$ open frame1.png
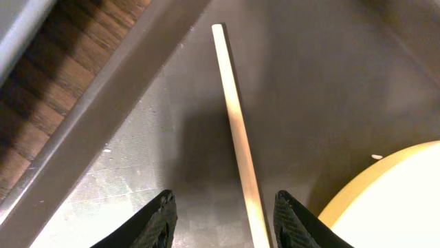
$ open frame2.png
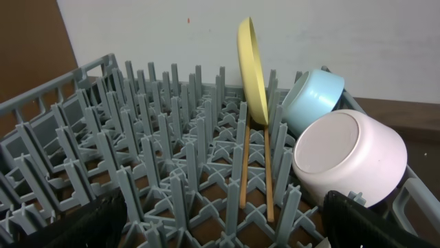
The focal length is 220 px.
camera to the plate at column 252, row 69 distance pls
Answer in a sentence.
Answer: The range from the camera to the plate at column 252, row 69 is 30.6 cm.
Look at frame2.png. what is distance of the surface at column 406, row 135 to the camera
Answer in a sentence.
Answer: The surface at column 406, row 135 sits 42.6 cm from the camera.
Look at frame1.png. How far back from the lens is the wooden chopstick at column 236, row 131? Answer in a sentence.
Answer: The wooden chopstick at column 236, row 131 lies at roughly 10.6 cm from the camera.
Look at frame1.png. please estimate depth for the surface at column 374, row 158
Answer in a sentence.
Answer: The range from the camera to the surface at column 374, row 158 is 12.1 cm.
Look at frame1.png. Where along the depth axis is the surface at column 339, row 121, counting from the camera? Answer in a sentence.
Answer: From the lens, the surface at column 339, row 121 is about 11.5 cm away.
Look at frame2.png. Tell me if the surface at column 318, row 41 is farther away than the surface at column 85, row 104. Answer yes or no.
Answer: Yes.
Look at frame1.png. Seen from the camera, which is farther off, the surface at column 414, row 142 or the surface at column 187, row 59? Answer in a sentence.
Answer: Of the surface at column 414, row 142 and the surface at column 187, row 59, the camera is farther from the surface at column 414, row 142.
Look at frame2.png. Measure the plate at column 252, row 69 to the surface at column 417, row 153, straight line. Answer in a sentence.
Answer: The Euclidean distance from the plate at column 252, row 69 to the surface at column 417, row 153 measures 33.0 cm.
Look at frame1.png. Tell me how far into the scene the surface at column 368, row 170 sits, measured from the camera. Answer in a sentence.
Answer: From where the picture was taken, the surface at column 368, row 170 is about 11.4 cm away.
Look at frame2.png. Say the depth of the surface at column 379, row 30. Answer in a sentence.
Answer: The estimated depth of the surface at column 379, row 30 from the camera is 49.7 cm.
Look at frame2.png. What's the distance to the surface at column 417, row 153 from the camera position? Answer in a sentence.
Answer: The surface at column 417, row 153 sits 38.2 cm from the camera.
